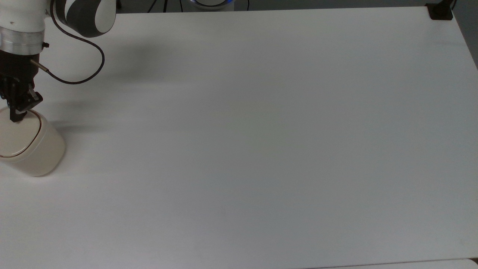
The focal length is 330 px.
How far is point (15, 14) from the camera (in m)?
0.593
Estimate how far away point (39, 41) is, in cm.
65.0
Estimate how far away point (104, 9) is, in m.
0.652
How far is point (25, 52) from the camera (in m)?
0.638
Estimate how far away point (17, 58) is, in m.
0.648
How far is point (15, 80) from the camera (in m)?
0.688
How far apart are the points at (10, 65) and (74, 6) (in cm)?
17.0
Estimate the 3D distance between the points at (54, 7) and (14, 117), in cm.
26.9
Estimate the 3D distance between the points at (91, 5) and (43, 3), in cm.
8.3
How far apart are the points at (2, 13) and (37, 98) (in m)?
0.178
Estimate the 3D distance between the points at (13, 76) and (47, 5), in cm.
15.5
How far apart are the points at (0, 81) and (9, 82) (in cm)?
3.9
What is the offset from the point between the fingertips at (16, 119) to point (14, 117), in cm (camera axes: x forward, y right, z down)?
-1.5, 0.6, -0.3
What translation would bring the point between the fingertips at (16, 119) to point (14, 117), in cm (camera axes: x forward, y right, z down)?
-1.7, 0.6, -0.3
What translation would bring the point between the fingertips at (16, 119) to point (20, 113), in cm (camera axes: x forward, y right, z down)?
-1.6, 2.0, -1.2
